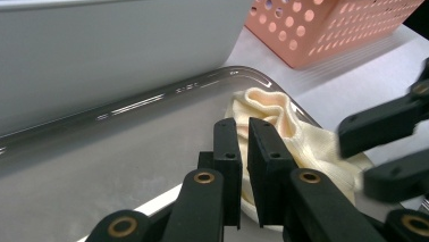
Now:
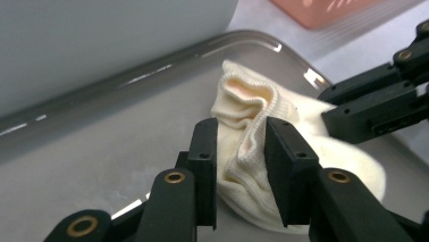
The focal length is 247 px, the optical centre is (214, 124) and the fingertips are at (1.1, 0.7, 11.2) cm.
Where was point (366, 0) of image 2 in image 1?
[340, 48]
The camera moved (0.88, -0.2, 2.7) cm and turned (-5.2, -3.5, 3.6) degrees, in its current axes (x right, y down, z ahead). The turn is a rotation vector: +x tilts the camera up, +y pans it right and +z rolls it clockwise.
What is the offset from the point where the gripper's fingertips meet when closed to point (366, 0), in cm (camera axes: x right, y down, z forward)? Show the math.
Match in image 1: (340, 48)
Lens distortion: small
Without the rotation = (340, 48) rotated by (5.2, 3.5, -3.6) degrees = (358, 11)
Parallax in y = 11 - 0 = 11 px
Pixels from centre = 11 - 124 = -113 px
Depth = (focal length * move down - pixels from centre * move ahead) / parallax = (247 * (-0.2) - (-113) * 2.7) / 11 = (-49.4 - (-305.1)) / 11 = 255.7 / 11 = 23.2 cm
Right of the camera ≈ 14.4 cm
Down from the camera ≈ -11.7 cm
From the fingertips = (right, down, depth) - fingertips = (14.4, -11.7, 23.2) - (1.1, 0.7, 11.2) = (13.3, -12.4, 12.0) cm
Would closing now pinch that exact spot? no
